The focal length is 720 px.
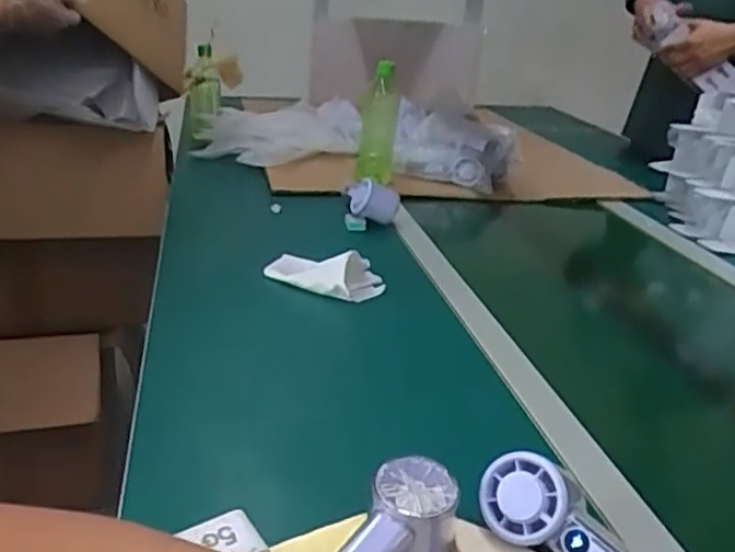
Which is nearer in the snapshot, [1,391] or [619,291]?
[1,391]

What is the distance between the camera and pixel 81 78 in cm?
112.5

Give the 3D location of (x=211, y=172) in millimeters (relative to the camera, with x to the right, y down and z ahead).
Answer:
(-316, -210, 1441)

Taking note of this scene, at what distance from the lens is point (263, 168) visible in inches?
53.84

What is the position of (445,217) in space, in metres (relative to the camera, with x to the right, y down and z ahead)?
(0.153, -0.115, 1.425)

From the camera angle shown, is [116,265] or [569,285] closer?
[116,265]

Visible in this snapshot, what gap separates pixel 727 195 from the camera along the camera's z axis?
47.07 inches

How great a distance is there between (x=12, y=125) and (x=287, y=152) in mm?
524

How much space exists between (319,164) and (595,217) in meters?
0.55

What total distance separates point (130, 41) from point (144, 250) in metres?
0.47

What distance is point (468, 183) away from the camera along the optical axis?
137.6 cm

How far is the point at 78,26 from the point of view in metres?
1.04

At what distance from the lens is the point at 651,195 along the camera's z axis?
142.6cm

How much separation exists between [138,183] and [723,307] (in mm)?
1064

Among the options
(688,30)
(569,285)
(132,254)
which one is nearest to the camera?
(132,254)

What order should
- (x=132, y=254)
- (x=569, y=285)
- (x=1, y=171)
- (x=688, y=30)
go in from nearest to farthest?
(x=1, y=171)
(x=132, y=254)
(x=688, y=30)
(x=569, y=285)

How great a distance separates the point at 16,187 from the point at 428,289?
74.0 cm

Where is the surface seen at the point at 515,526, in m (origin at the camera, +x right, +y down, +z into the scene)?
(0.095, 0.160, 0.465)

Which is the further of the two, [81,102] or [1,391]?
[1,391]

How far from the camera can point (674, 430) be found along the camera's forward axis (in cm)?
202.5

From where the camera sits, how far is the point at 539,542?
0.46m

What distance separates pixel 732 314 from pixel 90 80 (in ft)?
3.79

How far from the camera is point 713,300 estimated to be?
1271 mm
